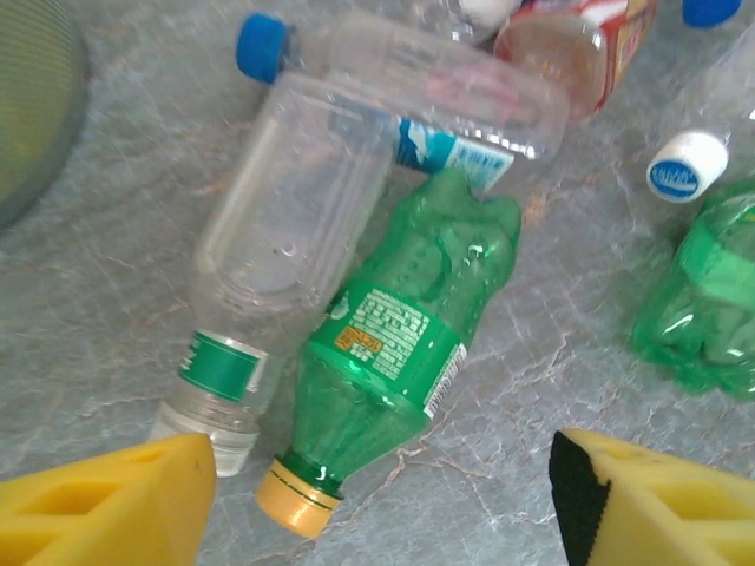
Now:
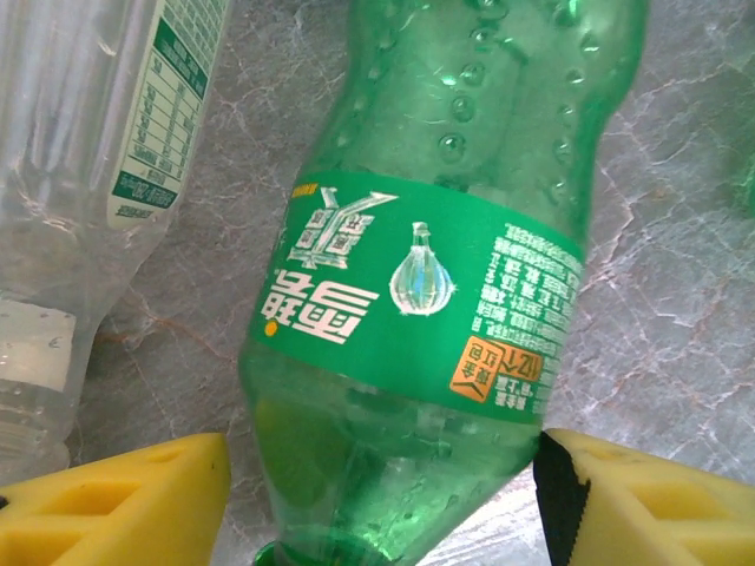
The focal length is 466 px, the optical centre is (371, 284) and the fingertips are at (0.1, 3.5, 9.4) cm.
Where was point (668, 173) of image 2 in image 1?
[587, 321]
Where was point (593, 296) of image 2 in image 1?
[541, 385]
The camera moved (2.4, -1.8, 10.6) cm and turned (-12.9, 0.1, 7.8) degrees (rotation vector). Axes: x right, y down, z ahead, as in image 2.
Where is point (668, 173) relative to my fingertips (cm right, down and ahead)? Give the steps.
Same point in image 1: (587, 321)
Lens distortion: small
With the camera's turn undone = (587, 321) rotated by (12.9, -0.1, -7.8) degrees = (585, 186)
Parallax in x = 585 − 668 = -83 px
Pixels from centre = 585 − 371 = 214 px
Depth = (focal length × move right − pixels from centre × move ahead) ÷ parallax = (466 × 2.4 − 214 × 10.6) ÷ (-83) = (1118.4 − 2268.4) ÷ (-83) = -1150 ÷ (-83) = 13.9 cm
Right of the camera = (x − centre x) × depth ÷ focal length = (668 − 371) × 13.9 ÷ 466 = 8.9 cm
Down from the camera = (y − centre y) × depth ÷ focal length = (173 − 284) × 13.9 ÷ 466 = -3.3 cm
From the fingertips = (right, down, depth) − fingertips = (8.9, -3.3, 13.9) − (0.1, 3.5, 9.4) = (8.8, -6.8, 4.5) cm
Is that point where the fingertips would close? no
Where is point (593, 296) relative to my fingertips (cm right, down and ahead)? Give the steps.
Same point in image 1: (541, 385)
Lens distortion: small
With the camera's turn undone = (541, 385) rotated by (12.9, -0.1, -7.8) degrees = (542, 255)
Parallax in x = 542 − 593 = -51 px
Pixels from centre = 542 − 371 = 171 px
Depth = (focal length × move right − pixels from centre × move ahead) ÷ parallax = (466 × 2.4 − 171 × 10.6) ÷ (-51) = (1118.4 − 1812.6) ÷ (-51) = -694.2 ÷ (-51) = 13.6 cm
Right of the camera = (x − centre x) × depth ÷ focal length = (593 − 371) × 13.6 ÷ 466 = 6.5 cm
Down from the camera = (y − centre y) × depth ÷ focal length = (296 − 284) × 13.6 ÷ 466 = 0.4 cm
From the fingertips = (right, down, depth) − fingertips = (6.5, 0.4, 13.6) − (0.1, 3.5, 9.4) = (6.4, -3.1, 4.2) cm
Is that point where the fingertips would close? no
